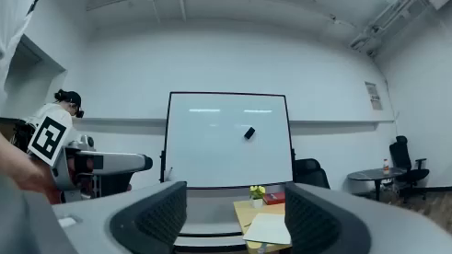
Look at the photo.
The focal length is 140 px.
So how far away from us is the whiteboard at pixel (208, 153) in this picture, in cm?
121.9 centimeters

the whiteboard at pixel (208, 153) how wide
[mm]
1207 millimeters

